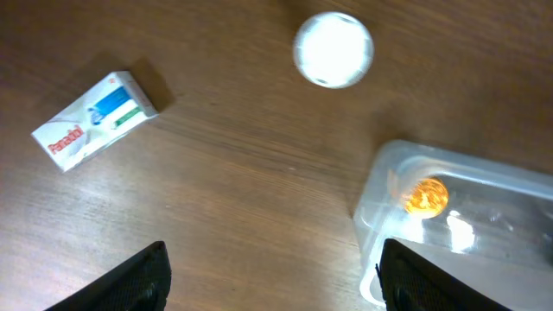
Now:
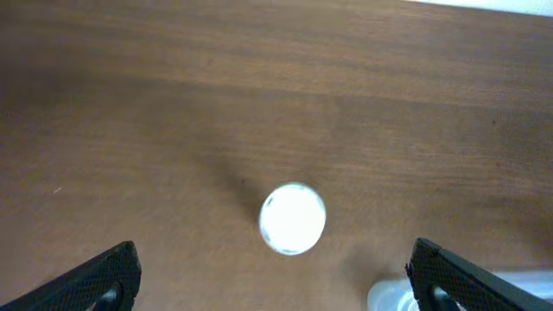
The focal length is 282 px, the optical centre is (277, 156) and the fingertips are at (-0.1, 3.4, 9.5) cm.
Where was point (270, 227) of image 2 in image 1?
[307, 53]
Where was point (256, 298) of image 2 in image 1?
[282, 118]
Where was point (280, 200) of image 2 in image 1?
[324, 30]
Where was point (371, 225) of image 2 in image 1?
[417, 87]
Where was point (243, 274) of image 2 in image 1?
[275, 95]
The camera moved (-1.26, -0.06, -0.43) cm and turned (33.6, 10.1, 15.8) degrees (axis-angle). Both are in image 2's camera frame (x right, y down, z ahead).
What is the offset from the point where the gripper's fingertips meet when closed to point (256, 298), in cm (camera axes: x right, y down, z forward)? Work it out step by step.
In image 1: (282, 118)
Lens distortion: small
Corrected for the turn = (282, 118) rotated by (-33.6, -10.1, -15.8) degrees = (242, 300)
Disparity in x = 242 - 256 = -14 px
Pixels from centre = 242 - 277 = -35 px
Depth = (focal length * move right - pixels from centre * move ahead) / disparity = (282 * (-1.26) - (-35) * (-0.43)) / (-14) = (-355.32 - 15.05) / (-14) = -370.37 / (-14) = 26.5 cm
Right of the camera ≈ -2.0 cm
Down from the camera ≈ 13.6 cm
Offset = (right, down, depth) - fingertips = (-2.0, 13.6, 26.5) - (-0.1, 3.4, 9.5) = (-1.9, 10.2, 17.0) cm
Between the fingers? no
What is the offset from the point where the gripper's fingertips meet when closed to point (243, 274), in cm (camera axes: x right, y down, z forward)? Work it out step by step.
In image 1: (275, 95)
Lens distortion: small
Corrected for the turn = (275, 95) rotated by (-33.6, -10.1, -15.8) degrees = (229, 276)
Disparity in x = 229 - 243 = -14 px
Pixels from centre = 229 - 277 = -48 px
Depth = (focal length * move right - pixels from centre * move ahead) / disparity = (282 * (-1.26) - (-48) * (-0.43)) / (-14) = (-355.32 - 20.64) / (-14) = -375.96 / (-14) = 26.9 cm
Right of the camera ≈ -3.3 cm
Down from the camera ≈ 11.4 cm
Offset = (right, down, depth) - fingertips = (-3.3, 11.4, 26.9) - (-0.1, 3.4, 9.5) = (-3.2, 8.0, 17.4) cm
Between the fingers? no
